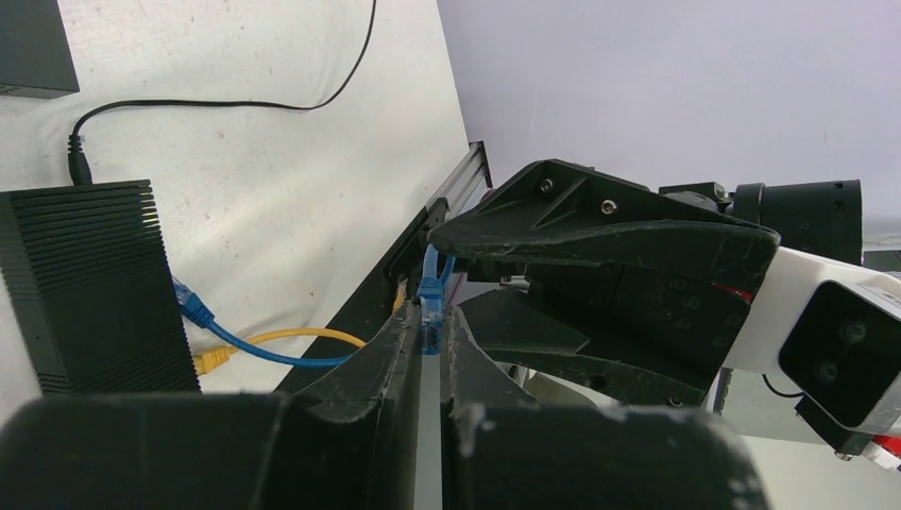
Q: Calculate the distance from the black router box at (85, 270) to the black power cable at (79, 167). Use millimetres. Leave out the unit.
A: 54
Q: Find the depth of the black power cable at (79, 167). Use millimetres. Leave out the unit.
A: 234
